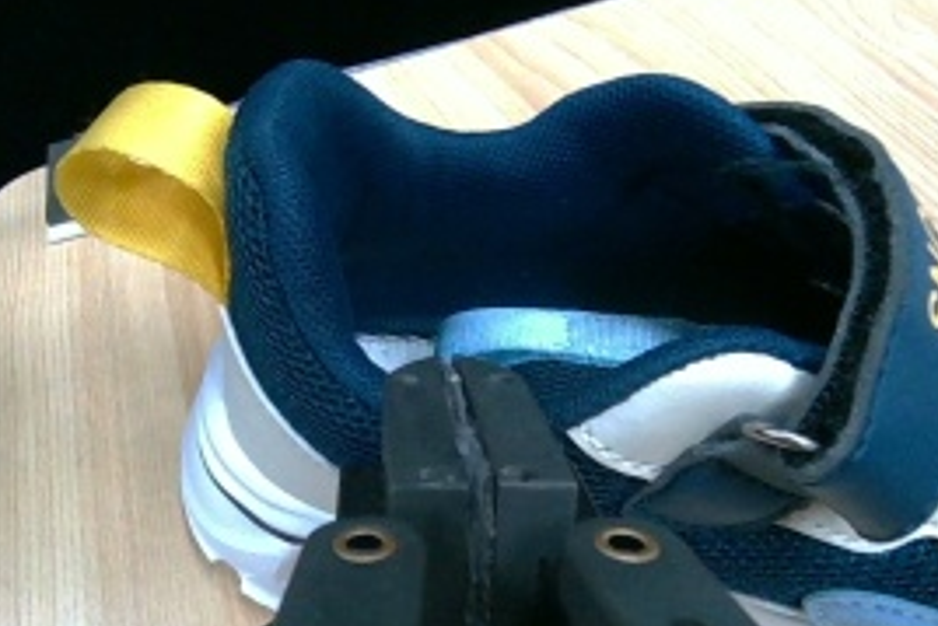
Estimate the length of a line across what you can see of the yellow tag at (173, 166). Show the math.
Physical size ≈ 2.7 cm
Endpoints: (131, 250), (210, 97)
Size in the image = sqrt((210 - 131)^2 + (250 - 97)^2) = 172 px
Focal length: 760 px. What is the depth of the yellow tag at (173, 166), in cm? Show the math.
Distance from the camera = focal length * physical size / size in the image = 760 * 2.7 / 172 = 11.9 cm
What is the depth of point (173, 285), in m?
0.237
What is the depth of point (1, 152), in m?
0.842
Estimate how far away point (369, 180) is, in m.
0.134
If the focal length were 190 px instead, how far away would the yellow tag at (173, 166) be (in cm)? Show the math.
Distance from the camera = focal length * physical size / size in the image = 190 * 2.7 / 172 = 3.0 cm
